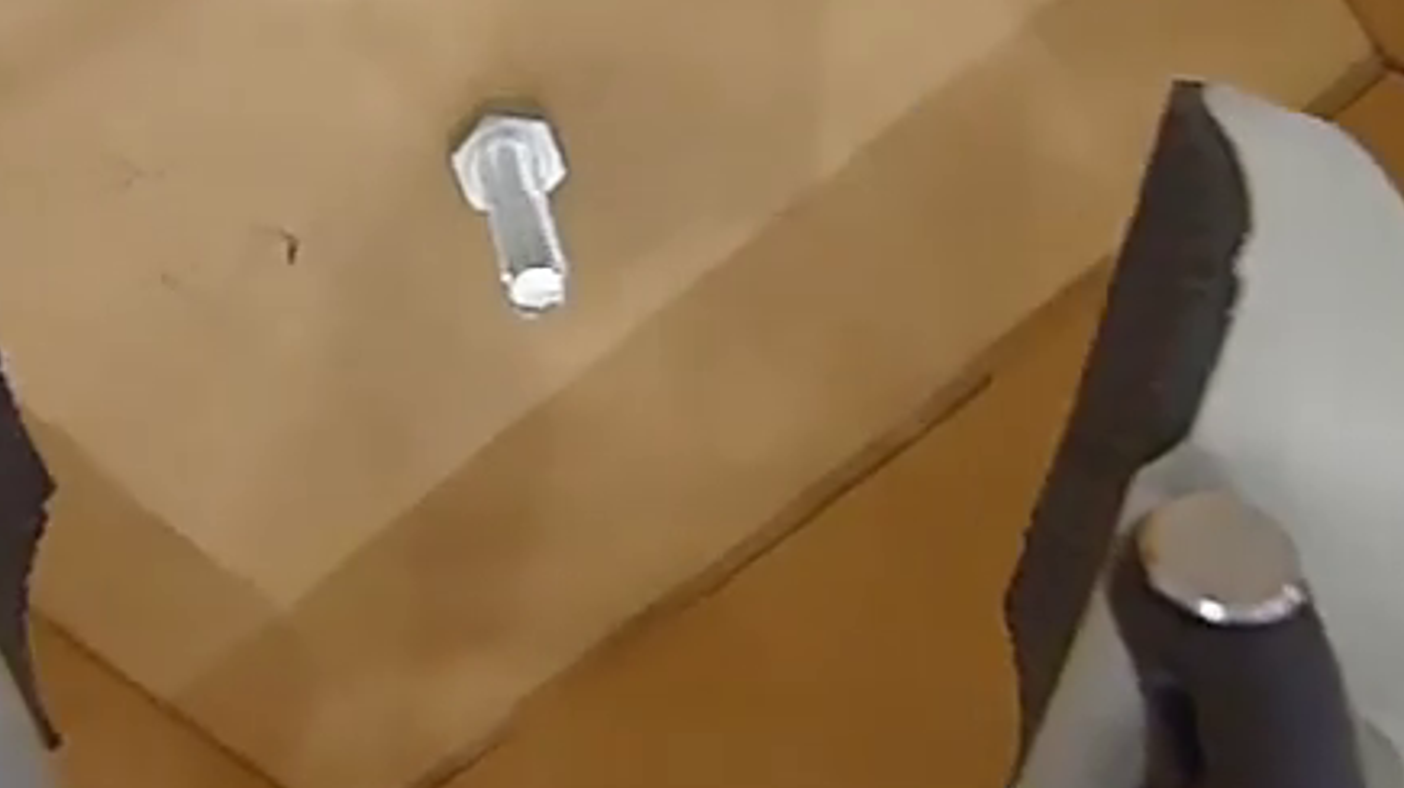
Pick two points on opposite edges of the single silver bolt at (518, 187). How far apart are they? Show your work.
Actual span ~ 2.8 cm
Edges: (484, 110), (569, 302)
Span in the image = sqrt((569 - 484)**2 + (302 - 110)**2) = 210 px
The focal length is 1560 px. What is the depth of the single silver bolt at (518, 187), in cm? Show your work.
Depth = focal length * actual span / span in the image = 1560 * 2.8 / 210 = 20.8 cm
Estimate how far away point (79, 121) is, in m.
0.198
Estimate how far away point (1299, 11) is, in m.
0.216
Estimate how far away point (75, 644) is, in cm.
22.7
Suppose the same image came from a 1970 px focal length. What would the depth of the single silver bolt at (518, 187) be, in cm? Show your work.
Depth = focal length * actual span / span in the image = 1970 * 2.8 / 210 = 26.3 cm
